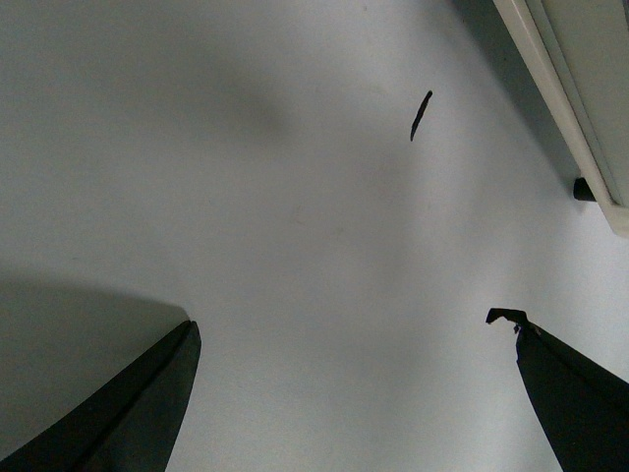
Could you estimate how far the smooth matt white table at (295, 246) is from the camera (mm)?
roughly 118 mm

what depth is the spot at (462, 207) at
I need it in mm.
roughly 176 mm

Can you estimate how far the smooth matt white table at (295, 246) is from the spot at (301, 169) (mm)?
roughly 23 mm

How far apart are the spot at (481, 235) and the spot at (76, 295) in real space, point to point (mm)?
roughly 172 mm

What distance separates the spot at (462, 207) from the spot at (139, 169) (mm)?
roughly 138 mm

Depth difference? the spot at (481, 235) vs. the spot at (394, 377). I need it in mm.
roughly 30 mm

